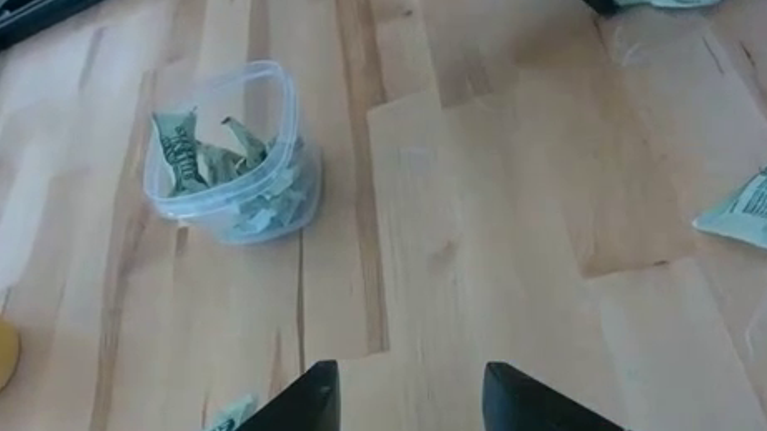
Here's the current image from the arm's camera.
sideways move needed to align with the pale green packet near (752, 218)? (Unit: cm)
right 13.8

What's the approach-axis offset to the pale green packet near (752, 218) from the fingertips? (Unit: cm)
10.6

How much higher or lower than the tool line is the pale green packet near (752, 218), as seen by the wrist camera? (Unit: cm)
up 1.2

